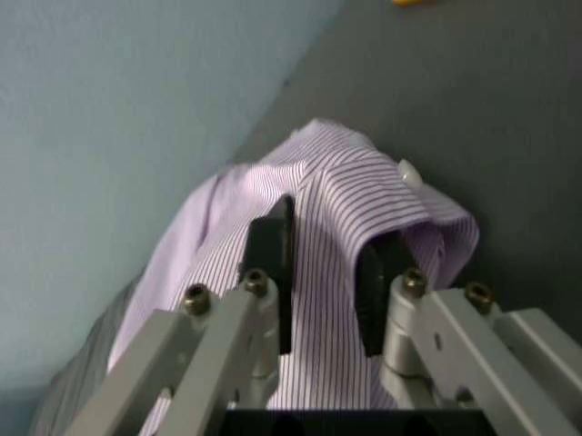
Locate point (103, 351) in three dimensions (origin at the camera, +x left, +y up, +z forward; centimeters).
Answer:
(37.7, -20.3, 60.0)

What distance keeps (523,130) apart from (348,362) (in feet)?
0.420

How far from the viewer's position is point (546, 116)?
146mm

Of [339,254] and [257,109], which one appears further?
[257,109]

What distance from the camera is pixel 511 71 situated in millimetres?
165

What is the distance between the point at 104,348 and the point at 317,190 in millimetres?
639

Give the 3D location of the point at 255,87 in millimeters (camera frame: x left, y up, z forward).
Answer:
(46, 142, 423)

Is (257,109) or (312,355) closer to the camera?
(312,355)

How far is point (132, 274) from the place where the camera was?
2.091ft

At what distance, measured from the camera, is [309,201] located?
0.144 meters

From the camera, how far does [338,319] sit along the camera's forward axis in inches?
4.94

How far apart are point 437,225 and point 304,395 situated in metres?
0.081

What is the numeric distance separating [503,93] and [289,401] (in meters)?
0.169

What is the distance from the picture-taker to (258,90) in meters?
0.427

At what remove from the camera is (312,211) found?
14.2 centimetres

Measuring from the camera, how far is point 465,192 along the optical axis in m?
0.162

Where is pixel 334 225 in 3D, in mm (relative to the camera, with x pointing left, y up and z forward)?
(-21, -2, 133)

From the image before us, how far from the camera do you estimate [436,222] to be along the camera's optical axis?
131 mm

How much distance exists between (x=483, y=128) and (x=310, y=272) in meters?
0.122
